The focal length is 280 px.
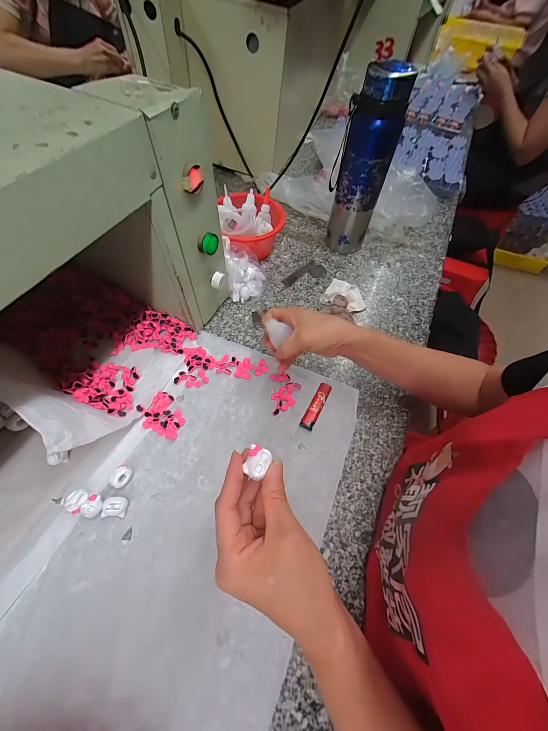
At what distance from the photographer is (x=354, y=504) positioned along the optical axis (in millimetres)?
351

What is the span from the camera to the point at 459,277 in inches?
38.03

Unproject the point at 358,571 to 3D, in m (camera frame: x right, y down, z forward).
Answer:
(0.096, 0.234, 0.317)

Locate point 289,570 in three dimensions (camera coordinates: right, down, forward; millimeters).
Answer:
(10, 134, 181)

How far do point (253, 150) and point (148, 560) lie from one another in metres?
0.96

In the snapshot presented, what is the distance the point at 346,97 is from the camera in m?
0.89

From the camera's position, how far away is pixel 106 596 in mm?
295

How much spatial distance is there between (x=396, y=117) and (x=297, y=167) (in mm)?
431

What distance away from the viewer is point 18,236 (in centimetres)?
19.1

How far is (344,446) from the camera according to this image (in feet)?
1.27

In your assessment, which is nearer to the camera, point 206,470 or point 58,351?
point 206,470

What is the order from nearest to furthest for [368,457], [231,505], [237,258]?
[231,505]
[368,457]
[237,258]

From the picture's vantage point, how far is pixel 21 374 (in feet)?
1.18

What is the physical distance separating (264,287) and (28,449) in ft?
1.41

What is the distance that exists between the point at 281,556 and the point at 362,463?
22.6 cm

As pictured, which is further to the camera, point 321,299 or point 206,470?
point 321,299

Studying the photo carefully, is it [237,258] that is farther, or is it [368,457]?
[237,258]

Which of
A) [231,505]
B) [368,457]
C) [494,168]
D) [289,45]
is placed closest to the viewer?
[231,505]

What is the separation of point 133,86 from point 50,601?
0.52 m

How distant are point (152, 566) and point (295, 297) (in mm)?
451

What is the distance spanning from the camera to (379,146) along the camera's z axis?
431mm

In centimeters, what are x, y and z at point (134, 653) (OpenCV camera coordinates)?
(-13.7, 28.4, 27.5)

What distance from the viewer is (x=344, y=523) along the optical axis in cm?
34.1
